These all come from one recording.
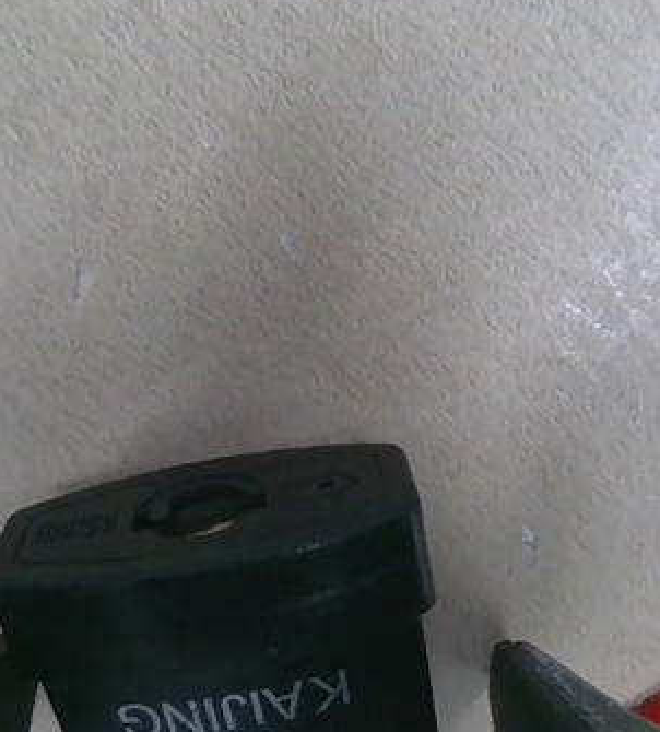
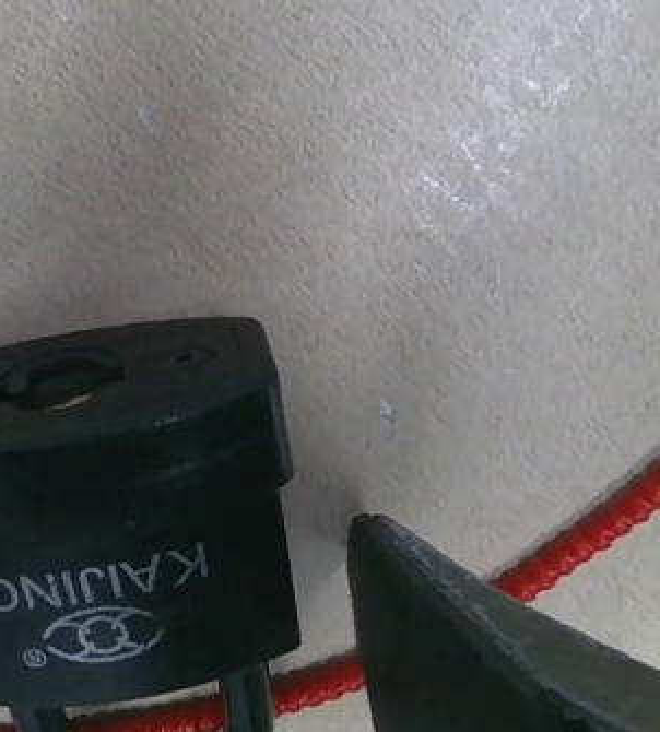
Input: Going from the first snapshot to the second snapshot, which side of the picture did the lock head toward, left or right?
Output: Left
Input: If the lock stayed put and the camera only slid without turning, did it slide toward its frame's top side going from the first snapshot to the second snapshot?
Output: No
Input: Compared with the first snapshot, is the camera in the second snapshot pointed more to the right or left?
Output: Right
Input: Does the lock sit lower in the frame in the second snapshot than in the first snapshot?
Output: No
